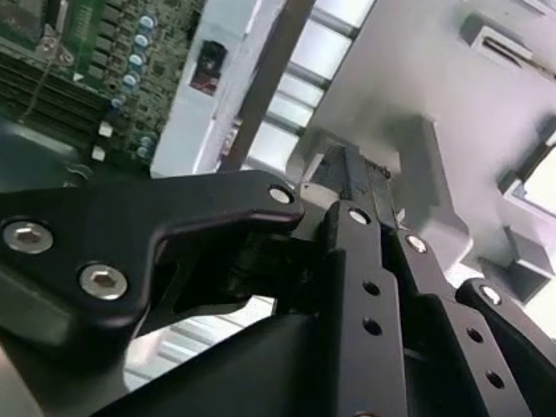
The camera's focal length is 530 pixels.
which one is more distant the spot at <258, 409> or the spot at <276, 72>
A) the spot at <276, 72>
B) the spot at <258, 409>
A) the spot at <276, 72>
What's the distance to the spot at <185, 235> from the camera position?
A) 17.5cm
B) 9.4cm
B) 9.4cm
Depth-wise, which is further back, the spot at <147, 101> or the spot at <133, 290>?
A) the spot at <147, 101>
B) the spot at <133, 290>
A) the spot at <147, 101>
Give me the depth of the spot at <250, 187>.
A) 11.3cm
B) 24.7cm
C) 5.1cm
A) 11.3cm
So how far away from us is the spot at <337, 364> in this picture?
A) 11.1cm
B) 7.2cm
B) 7.2cm
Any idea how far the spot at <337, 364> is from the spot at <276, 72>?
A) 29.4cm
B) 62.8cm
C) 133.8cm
A) 29.4cm
